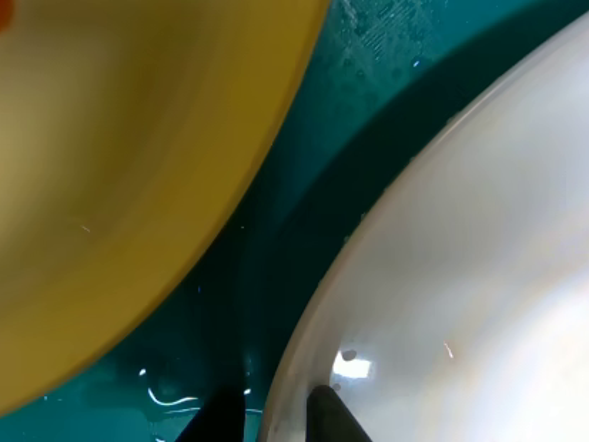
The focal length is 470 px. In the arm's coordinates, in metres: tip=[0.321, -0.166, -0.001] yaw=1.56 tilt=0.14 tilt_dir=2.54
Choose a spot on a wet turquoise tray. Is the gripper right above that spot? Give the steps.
Wet turquoise tray: at (420, 43)
Where the gripper would land: (269, 407)
Offset right in the picture ≈ 0.024 m
Offset up in the picture ≈ 0.069 m
Picture right, in the arm's axes = (cos(yaw), sin(yaw)) = (cos(1.56), sin(1.56)) = (0.011, 1.000)
Picture up, in the arm's axes = (-sin(yaw), cos(yaw)) = (-1.000, 0.011)
Move = offset right × picture right + offset up × picture up = 0.024 × (0.011, 1.000) + 0.069 × (-1.000, 0.011) = (-0.069, 0.025) m
Goal = tip + move = (0.321, -0.166) + (-0.069, 0.025) = (0.252, -0.141) m
Distance to move = √((-0.069)² + 0.025²) = 0.073 m
Lined up (within 0.02 m)? 0.073 ≥ 0.02, so no
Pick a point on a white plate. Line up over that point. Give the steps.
White plate: at (521, 298)
Where the gripper would land: (269, 407)
Offset right in the picture ≈ 0.052 m
Offset up in the picture ≈ 0.022 m
Picture right, in the arm's axes = (cos(yaw), sin(yaw)) = (cos(1.56), sin(1.56)) = (0.011, 1.000)
Picture up, in the arm's axes = (-sin(yaw), cos(yaw)) = (-1.000, 0.011)
Move = offset right × picture right + offset up × picture up = 0.052 × (0.011, 1.000) + 0.022 × (-1.000, 0.011) = (-0.021, 0.052) m
Goal = tip + move = (0.321, -0.166) + (-0.021, 0.052) = (0.300, -0.114) m
Distance to move = √((-0.021)² + 0.052²) = 0.056 m
Lined up before the move (within 0.02 m)? 0.056 ≥ 0.02, so no
